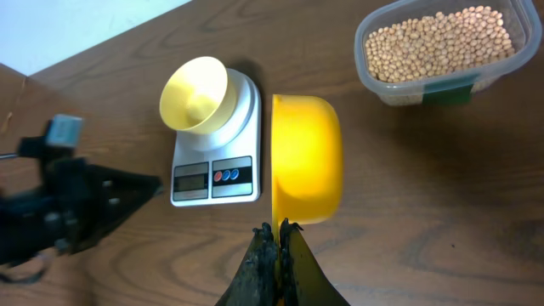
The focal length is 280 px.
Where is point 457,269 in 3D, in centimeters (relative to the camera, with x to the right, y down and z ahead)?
(18.5, 11.5, 26.7)

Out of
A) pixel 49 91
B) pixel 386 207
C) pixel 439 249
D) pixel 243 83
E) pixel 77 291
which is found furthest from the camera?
pixel 49 91

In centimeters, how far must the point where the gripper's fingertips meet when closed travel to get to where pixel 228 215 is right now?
31.1

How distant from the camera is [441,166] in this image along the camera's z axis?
0.304 meters

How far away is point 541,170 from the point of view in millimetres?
267

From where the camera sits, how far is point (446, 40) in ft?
0.983

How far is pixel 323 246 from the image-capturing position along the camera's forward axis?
1.074 feet

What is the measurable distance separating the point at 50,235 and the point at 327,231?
0.911 feet

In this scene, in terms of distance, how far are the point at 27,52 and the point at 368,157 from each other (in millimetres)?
985

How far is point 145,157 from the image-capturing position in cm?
50.9

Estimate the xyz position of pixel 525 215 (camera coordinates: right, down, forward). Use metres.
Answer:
(0.244, 0.061, 0.260)

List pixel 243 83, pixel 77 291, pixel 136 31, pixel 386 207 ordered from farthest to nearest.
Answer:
pixel 136 31 → pixel 77 291 → pixel 243 83 → pixel 386 207

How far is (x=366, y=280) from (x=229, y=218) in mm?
194

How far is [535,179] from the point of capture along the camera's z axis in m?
0.266

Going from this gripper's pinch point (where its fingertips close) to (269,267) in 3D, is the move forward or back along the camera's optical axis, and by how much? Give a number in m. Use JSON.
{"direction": "back", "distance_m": 0.029}

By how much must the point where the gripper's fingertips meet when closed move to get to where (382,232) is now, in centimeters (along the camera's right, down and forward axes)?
(12.7, 5.5, 21.1)

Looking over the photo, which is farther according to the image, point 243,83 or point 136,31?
point 136,31

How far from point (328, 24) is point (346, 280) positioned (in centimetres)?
37.1

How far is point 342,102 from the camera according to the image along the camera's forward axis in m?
0.381

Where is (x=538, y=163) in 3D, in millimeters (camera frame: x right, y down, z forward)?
(265, 12, 269)

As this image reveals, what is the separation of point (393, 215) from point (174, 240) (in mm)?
312

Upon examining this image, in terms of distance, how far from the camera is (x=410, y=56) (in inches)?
11.94

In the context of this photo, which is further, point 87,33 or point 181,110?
point 87,33

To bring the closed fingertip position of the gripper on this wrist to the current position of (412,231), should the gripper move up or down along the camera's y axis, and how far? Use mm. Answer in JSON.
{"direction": "down", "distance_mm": 51}

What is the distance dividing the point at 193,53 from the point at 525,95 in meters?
0.523

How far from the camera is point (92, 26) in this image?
27.73 inches

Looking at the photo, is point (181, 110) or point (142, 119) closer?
point (181, 110)
